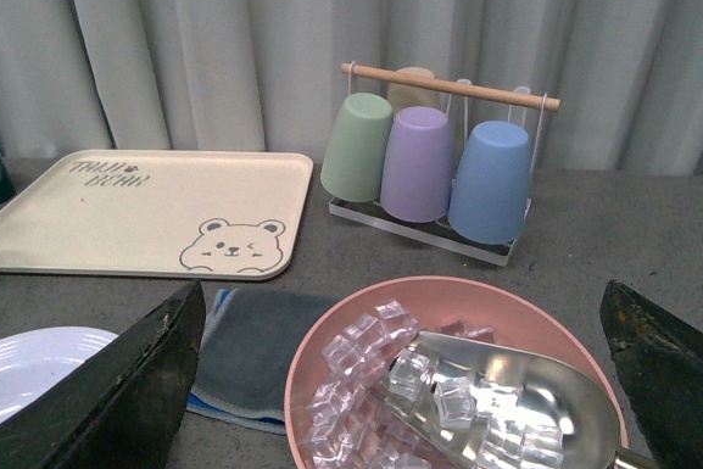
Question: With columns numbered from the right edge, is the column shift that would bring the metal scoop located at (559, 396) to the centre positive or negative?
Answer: positive

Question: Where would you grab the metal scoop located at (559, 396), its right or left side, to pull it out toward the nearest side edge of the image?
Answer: right

